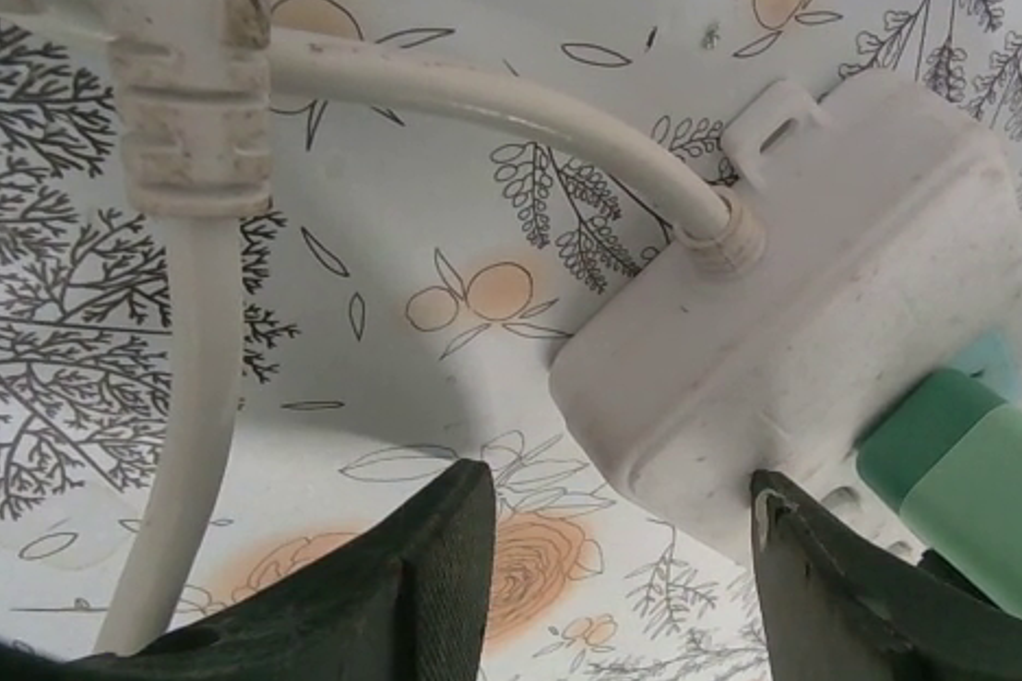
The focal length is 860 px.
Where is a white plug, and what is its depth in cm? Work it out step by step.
Position in the image: (699, 383)
Opposite edges: (562, 408), (1019, 216)
Size in pixels = √((1019 - 562)² + (408 - 216)²) = 496 px
Real size ≈ 7.9 cm
Distance = focal length × real size / size in pixels = 860 × 7.9 / 496 = 13.7 cm
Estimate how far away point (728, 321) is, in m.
0.13
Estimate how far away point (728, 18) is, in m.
0.12
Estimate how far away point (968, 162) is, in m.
0.12
